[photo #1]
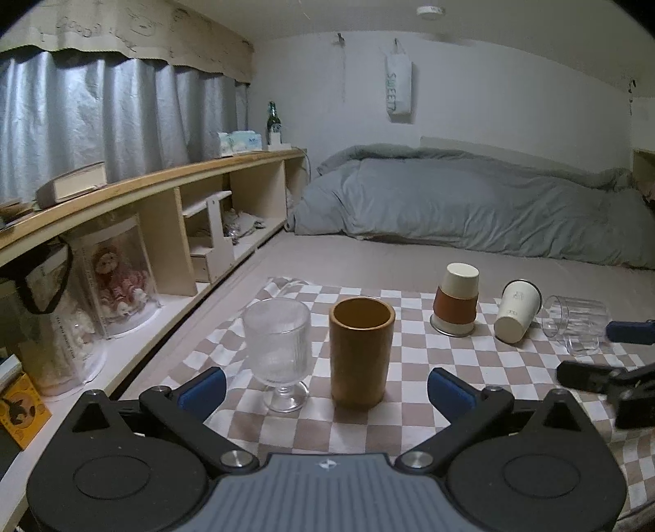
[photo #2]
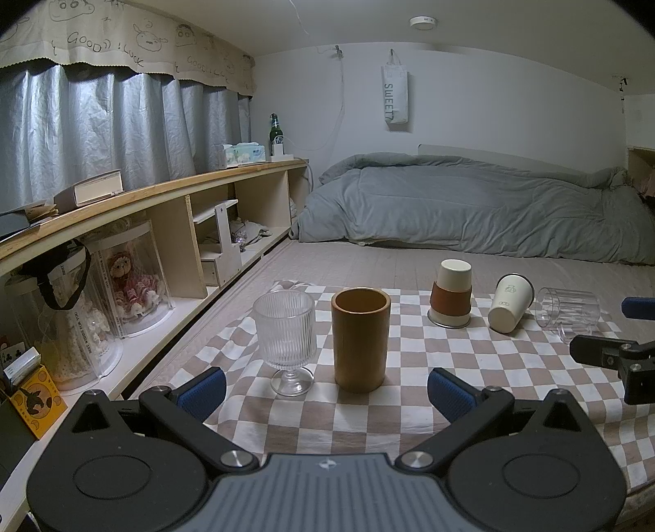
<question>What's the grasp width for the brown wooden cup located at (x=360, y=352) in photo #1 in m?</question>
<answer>For the brown wooden cup located at (x=360, y=352) in photo #1, the width is 0.067 m.</answer>
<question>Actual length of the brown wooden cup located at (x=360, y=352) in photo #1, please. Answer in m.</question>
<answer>The estimated length of the brown wooden cup located at (x=360, y=352) in photo #1 is 0.137 m.</answer>
